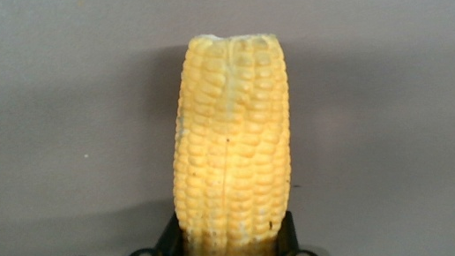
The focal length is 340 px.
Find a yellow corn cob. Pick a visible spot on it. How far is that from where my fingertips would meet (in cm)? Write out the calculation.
Where the fingertips would meet: pixel (234, 230), depth ≈ 16.4 cm
Yellow corn cob: pixel (232, 148), depth ≈ 12.5 cm
Forward = object depth - fingertip depth = 12.5 - 16.4 = -3.9 cm
Right of the fingertips ≈ 0.2 cm
Down from the fingertips ≈ -4.4 cm
Straight-line distance = sqrt(forward^2 + right^2 + down^2) = sqrt((-3.9)^2 + 0.2^2 + (-4.4)^2) = 5.9 cm
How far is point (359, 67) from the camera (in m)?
0.174
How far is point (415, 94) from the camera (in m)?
0.184
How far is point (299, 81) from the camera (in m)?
0.169
